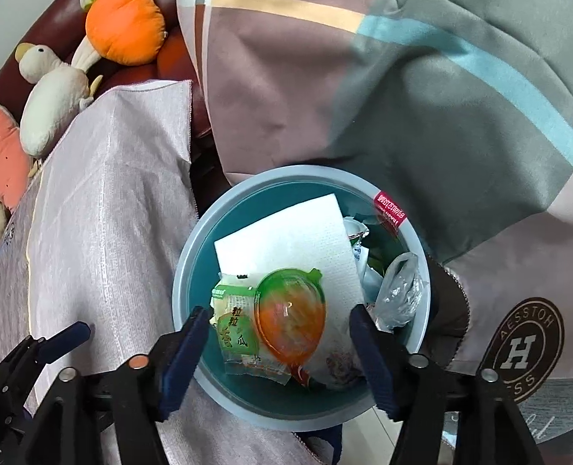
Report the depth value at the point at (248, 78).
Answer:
Approx. 7.5 inches
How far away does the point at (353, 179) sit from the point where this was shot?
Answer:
Approx. 8.3 inches
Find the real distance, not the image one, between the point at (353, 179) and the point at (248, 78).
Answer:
Approx. 4.9 inches
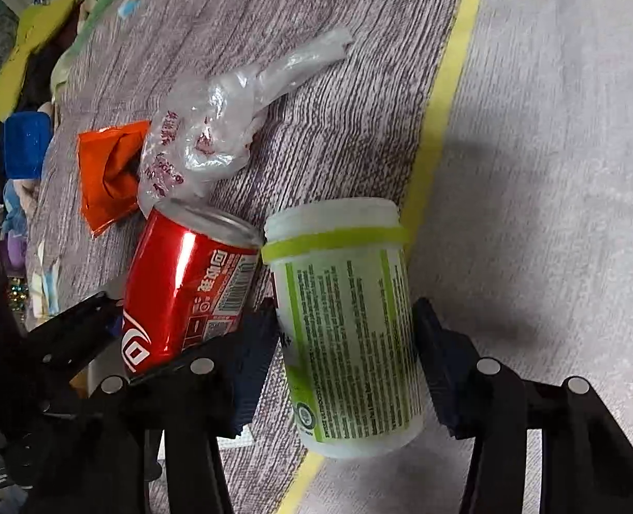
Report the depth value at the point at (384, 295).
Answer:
Approx. 3.7 inches
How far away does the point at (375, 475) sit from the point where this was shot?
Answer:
Approx. 5.1 inches
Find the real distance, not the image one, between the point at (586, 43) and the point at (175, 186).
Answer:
Approx. 8.7 inches
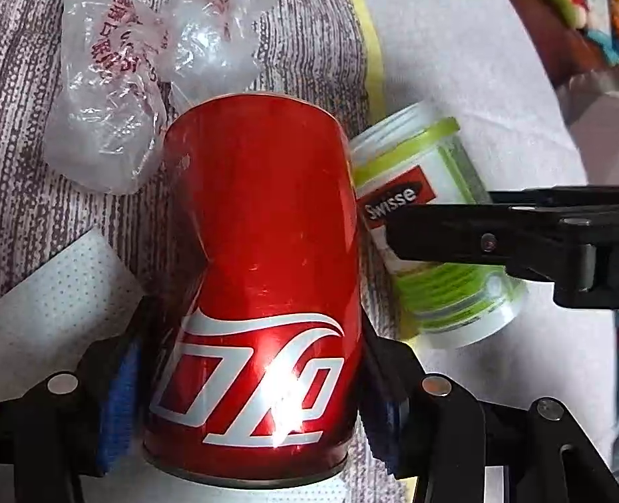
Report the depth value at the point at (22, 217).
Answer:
Approx. 4.2 inches
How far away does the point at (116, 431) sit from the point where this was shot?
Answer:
Approx. 2.8 inches
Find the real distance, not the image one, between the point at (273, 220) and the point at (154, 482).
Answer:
Approx. 3.6 inches
